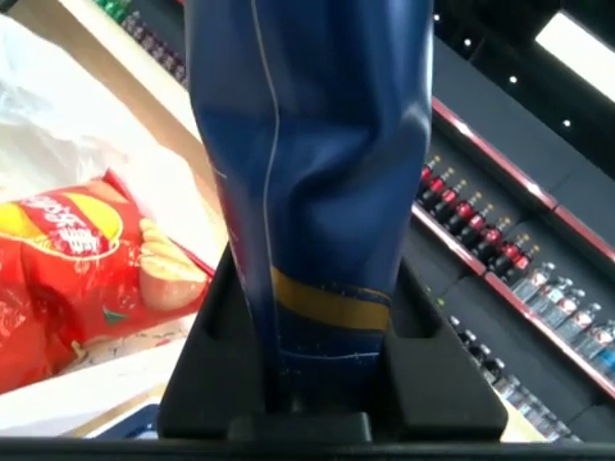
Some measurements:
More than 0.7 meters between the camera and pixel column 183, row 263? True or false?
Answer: False.
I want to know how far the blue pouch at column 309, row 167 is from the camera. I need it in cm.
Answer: 5.2 centimeters.
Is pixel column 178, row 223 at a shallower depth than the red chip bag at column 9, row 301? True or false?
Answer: False.
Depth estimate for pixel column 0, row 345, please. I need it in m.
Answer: 0.195 meters.
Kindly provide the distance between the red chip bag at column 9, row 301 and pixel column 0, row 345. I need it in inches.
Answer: 0.8 inches.
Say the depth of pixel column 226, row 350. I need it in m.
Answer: 0.076 meters.
